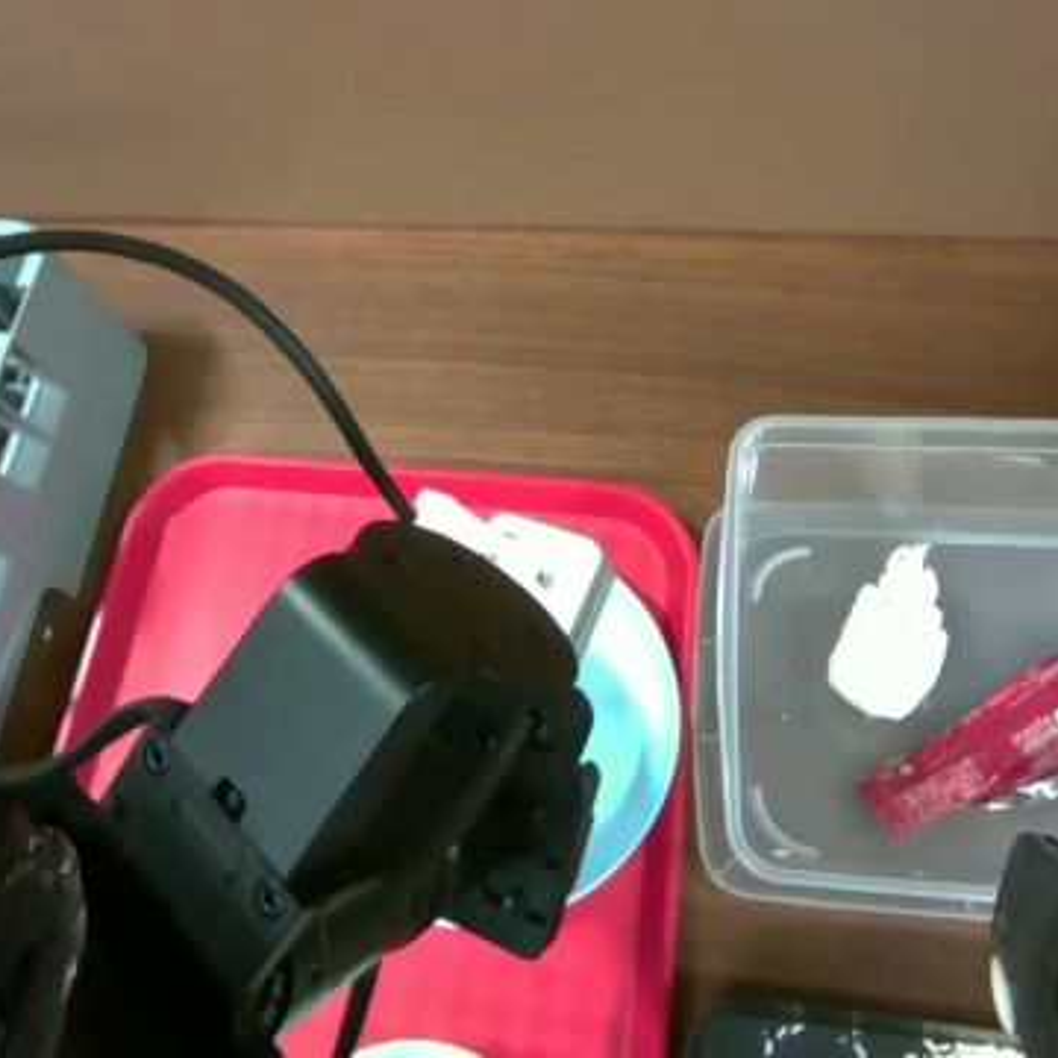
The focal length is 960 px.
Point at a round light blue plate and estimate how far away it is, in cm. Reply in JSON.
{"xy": [627, 674], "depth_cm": 45.1}
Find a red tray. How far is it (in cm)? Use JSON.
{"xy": [577, 1003], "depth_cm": 40.5}
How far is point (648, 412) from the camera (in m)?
0.519
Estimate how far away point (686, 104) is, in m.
0.482
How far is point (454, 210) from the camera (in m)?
0.571
